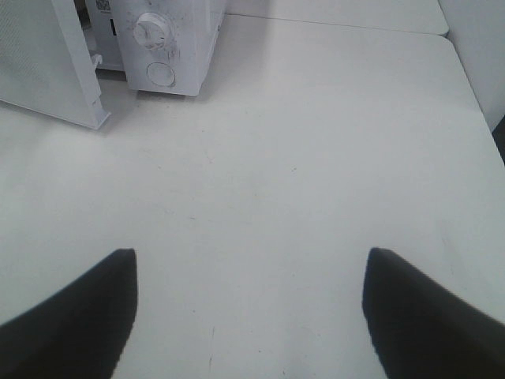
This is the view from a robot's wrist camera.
Q1. Along the viewing direction, how far away is the white microwave at pixel (160, 41)? Measure in inches.
A1. 17.3 in.

Q2. From the fingertips, how far forward (along the gripper axis) is the round button at pixel (160, 73)? Measure in inches.
A2. 16.0 in.

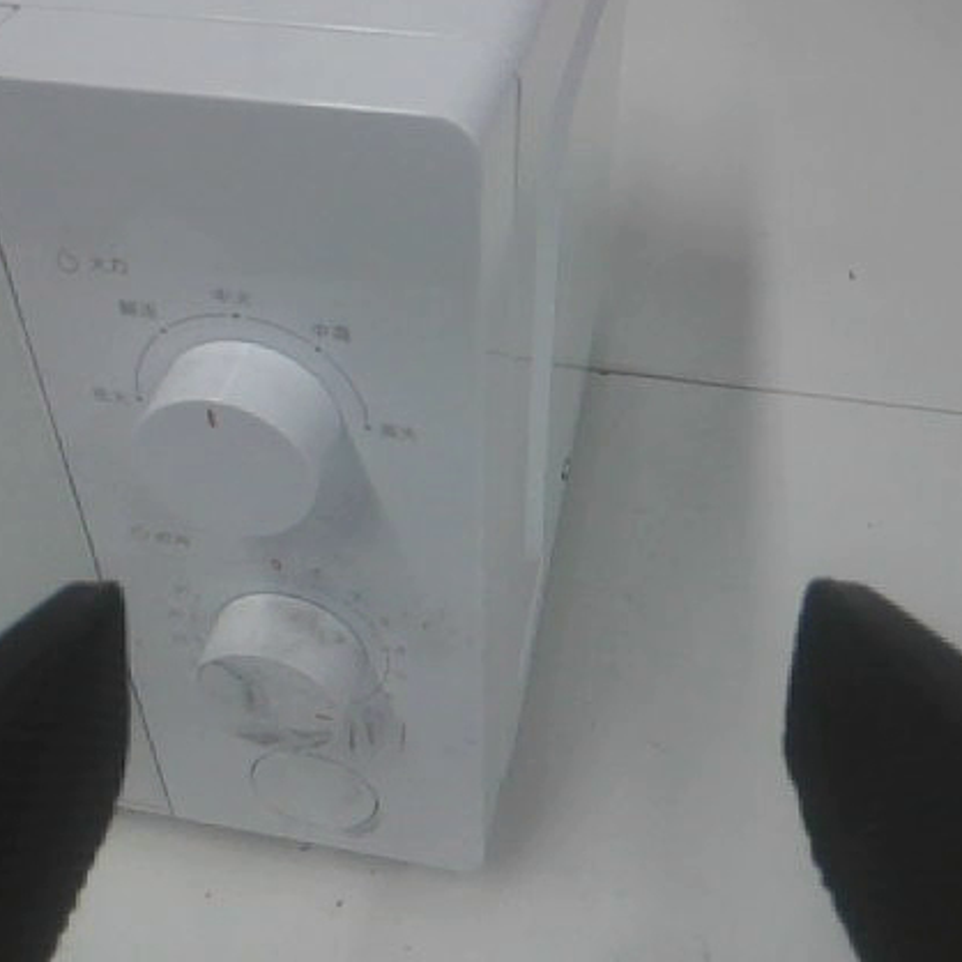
Q3. Along the viewing direction, how far away is the white microwave at pixel (169, 189)? Measure in inches.
A3. 7.9 in.

Q4. From the fingertips, how far forward (along the gripper axis) is the round button at pixel (240, 426)? Measure in inches.
A4. 3.6 in.

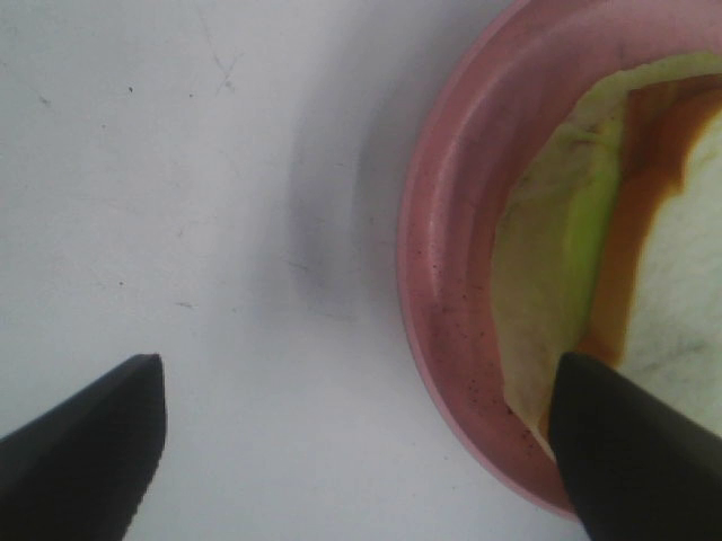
Q5. Along the viewing direction, how far away is the pink plate at pixel (547, 50)? Measure in inches.
A5. 8.0 in.

